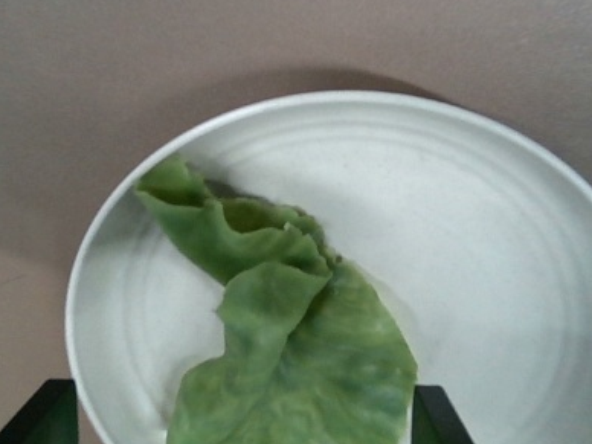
Query: In which direction and by how much should the end effector translate sideways to align with the green lettuce @ (305,391), in centimeters? Count right as positive.
Result: +1.8
Query: How far must the end effector move forward until its tips are level with the green lettuce @ (305,391), in centimeters?
Result: 4.1
